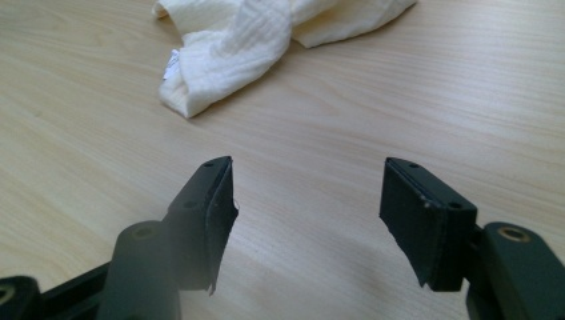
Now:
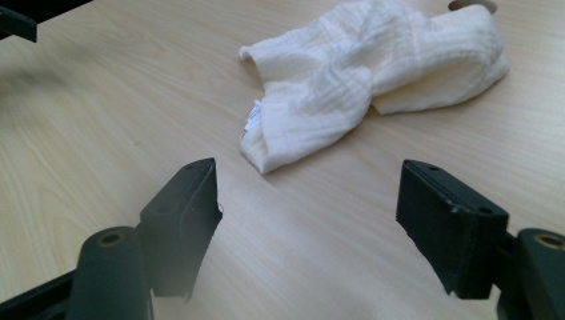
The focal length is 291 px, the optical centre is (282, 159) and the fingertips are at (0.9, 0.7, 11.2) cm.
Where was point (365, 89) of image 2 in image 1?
[283, 16]
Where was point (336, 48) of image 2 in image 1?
out of view
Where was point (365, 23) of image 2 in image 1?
out of view
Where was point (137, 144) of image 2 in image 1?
[38, 115]
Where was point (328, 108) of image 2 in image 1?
[249, 42]
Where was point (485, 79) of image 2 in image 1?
[398, 1]
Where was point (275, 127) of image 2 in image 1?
[195, 69]
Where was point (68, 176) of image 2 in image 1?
out of view
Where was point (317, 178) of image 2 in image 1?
[248, 112]
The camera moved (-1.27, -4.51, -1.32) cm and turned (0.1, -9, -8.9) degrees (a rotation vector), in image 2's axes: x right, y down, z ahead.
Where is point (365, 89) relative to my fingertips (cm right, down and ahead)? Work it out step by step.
Same point in image 1: (283, 16)
Lens distortion: small
With the camera's turn undone = (283, 16) rotated by (-0.1, 9, 8.9) degrees = (352, 19)
Disparity in y = 19 - 89 = -70 px
Pixels from centre = 19 - 159 = -140 px
Depth = (focal length * move down - pixels from centre * move ahead) / disparity = (291 * (-4.51) - (-140) * (-1.32)) / (-70) = (-1312.41 - 184.8) / (-70) = -1497.21 / (-70) = 21.4 cm
Right of the camera = (x - centre x) * depth / focal length = (365 - 282) * 21.4 / 291 = 6.1 cm
Down from the camera = (y - centre y) * depth / focal length = (89 - 159) * 21.4 / 291 = -5.1 cm
Offset = (right, down, depth) - fingertips = (6.1, -5.1, 21.4) - (0.9, 0.7, 11.2) = (5.2, -5.8, 10.2) cm
Between the fingers? no
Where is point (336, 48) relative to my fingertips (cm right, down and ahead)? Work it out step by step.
Same point in image 1: out of view, so can't triangulate
Depth ≈ 27.0 cm
Right of the camera = (x - centre x) * depth / focal length = (336 - 282) * 27.0 / 291 = 5.0 cm
Down from the camera = (y - centre y) * depth / focal length = (48 - 159) * 27.0 / 291 = -10.3 cm
Offset = (right, down, depth) - fingertips = (5.0, -10.3, 27.0) - (0.9, 0.7, 11.2) = (4.1, -11.0, 15.8) cm
Between the fingers? no
